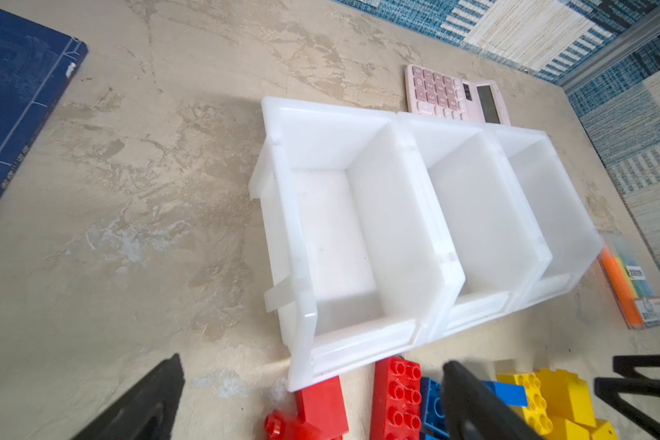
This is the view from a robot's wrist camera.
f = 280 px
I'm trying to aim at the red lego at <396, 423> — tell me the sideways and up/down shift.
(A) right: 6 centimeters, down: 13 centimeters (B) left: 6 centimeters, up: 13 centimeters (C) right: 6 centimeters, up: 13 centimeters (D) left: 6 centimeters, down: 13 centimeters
A
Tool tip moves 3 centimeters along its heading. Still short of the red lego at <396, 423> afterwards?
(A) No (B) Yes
B
